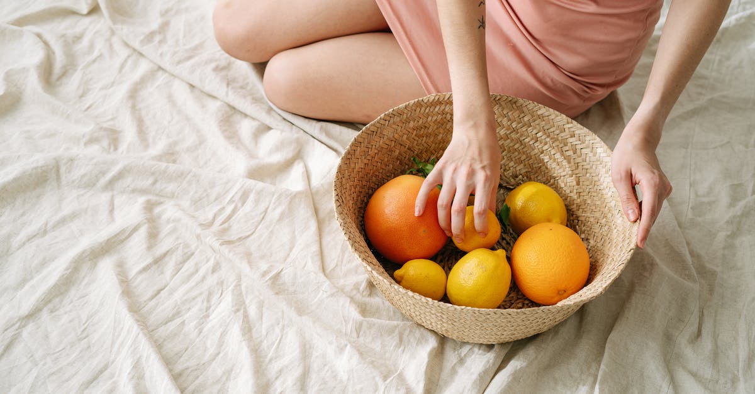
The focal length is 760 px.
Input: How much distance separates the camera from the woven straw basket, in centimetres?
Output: That's 100.7 cm.
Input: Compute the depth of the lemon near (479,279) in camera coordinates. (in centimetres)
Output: 80.3 cm, roughly.
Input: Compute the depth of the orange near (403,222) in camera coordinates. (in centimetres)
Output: Maybe 84.9 cm.
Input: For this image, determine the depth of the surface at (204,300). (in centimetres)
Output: About 90.5 cm.
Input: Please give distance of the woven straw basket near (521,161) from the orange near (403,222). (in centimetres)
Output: It's about 23.8 cm.
